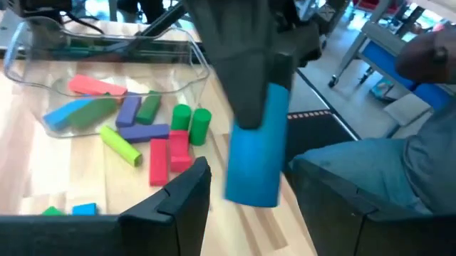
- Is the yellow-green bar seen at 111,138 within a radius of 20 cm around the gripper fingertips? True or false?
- False.
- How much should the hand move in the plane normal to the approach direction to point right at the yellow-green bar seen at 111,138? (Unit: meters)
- Move the gripper 0.184 m to the left and 0.070 m down.
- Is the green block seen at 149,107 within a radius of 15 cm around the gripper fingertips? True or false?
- False.
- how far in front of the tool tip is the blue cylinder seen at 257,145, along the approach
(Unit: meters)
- 0.006 m more.
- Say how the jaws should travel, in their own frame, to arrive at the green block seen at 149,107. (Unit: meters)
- Using the gripper's own axes, the move from the fingertips to the green block seen at 149,107 is 0.139 m to the left, 0.036 m down and 0.261 m forward.
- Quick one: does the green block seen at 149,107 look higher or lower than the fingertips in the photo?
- In the photo, the green block seen at 149,107 appears higher than the fingertips.
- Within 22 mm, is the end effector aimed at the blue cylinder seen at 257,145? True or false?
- True.
